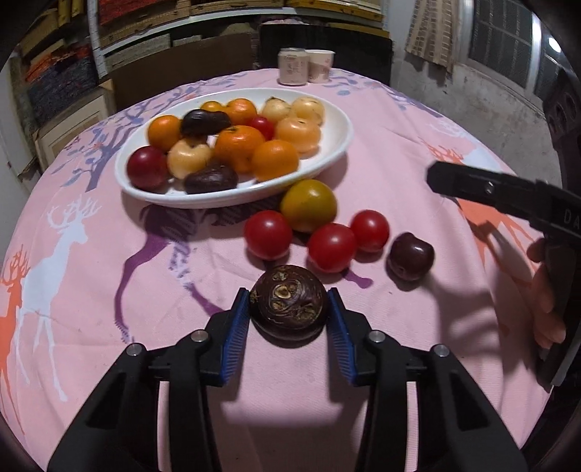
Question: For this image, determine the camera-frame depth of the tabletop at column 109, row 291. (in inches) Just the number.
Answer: 4.9

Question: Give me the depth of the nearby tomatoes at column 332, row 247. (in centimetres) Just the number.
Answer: 12.5

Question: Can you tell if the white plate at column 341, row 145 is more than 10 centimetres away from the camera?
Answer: Yes

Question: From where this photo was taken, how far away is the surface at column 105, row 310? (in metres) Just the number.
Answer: 0.115

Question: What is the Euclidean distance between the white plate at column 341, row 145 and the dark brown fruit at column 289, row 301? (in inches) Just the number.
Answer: 5.2

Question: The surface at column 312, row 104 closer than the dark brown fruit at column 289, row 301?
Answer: No

